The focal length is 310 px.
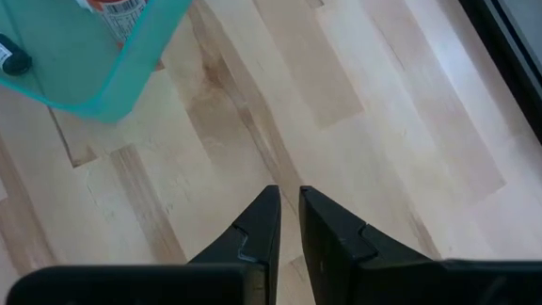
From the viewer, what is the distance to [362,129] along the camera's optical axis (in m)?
0.252

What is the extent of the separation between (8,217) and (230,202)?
148 millimetres

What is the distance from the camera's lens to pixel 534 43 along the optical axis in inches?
11.10

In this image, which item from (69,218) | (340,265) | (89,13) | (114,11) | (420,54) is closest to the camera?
(340,265)

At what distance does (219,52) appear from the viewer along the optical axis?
24.4 centimetres

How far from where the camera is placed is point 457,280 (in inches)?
1.42

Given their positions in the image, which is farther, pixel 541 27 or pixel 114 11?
pixel 541 27

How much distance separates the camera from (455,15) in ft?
0.939

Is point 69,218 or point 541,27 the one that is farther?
point 541,27

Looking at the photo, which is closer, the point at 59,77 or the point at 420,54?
the point at 59,77

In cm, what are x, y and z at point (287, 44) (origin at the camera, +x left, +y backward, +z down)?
(-1.3, -25.4, -8.9)

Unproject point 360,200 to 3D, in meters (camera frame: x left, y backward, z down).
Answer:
(-0.070, -0.242, 0.038)

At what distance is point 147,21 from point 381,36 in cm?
19.5

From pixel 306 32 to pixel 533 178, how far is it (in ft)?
0.775

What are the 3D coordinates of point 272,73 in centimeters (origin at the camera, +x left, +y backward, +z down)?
(-0.1, -24.8, -6.3)

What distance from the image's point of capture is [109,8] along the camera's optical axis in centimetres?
16.5

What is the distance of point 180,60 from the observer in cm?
23.7

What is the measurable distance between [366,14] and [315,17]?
4.7 centimetres

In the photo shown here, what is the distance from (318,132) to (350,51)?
0.256ft

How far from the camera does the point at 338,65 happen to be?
0.258m

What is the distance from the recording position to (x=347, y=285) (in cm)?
6.7

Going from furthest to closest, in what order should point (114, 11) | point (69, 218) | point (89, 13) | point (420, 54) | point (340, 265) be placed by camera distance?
point (420, 54) → point (89, 13) → point (69, 218) → point (114, 11) → point (340, 265)

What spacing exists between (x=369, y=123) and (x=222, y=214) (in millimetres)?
138
